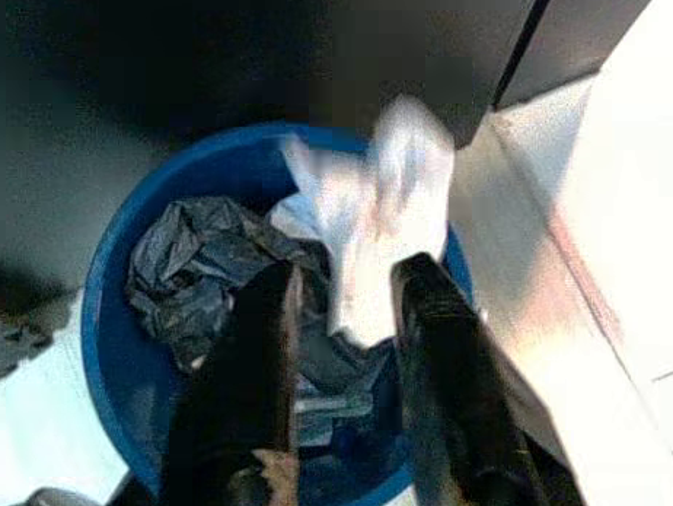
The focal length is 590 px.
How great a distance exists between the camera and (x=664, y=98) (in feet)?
2.315

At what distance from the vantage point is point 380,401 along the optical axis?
48.1 cm

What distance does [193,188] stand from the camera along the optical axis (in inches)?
17.82

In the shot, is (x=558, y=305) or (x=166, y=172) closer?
(x=166, y=172)

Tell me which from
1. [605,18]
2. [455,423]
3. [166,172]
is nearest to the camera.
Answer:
[455,423]

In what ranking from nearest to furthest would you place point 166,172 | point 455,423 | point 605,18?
point 455,423 < point 166,172 < point 605,18

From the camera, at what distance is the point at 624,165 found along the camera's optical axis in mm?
691

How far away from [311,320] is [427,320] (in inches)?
14.86

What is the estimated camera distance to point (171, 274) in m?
0.448

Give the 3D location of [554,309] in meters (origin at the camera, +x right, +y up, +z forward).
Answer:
(0.232, -0.060, 0.660)

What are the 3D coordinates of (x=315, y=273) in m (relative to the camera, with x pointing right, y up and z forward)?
(-0.016, -0.015, 0.460)

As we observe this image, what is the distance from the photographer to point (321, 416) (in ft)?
1.578

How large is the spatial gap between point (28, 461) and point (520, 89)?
0.685 m

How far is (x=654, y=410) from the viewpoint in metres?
0.631

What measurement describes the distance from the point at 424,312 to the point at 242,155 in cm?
38.1

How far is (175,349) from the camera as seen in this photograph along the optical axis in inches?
19.10

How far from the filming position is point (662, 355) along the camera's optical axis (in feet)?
2.110

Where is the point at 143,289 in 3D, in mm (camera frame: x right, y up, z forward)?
(-149, -28, 452)

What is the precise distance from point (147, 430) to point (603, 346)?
1.542 ft

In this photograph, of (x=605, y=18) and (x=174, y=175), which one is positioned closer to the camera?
(x=174, y=175)

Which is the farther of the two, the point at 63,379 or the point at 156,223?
the point at 63,379

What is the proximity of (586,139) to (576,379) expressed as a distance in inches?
10.66

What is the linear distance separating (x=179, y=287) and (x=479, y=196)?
0.371 meters
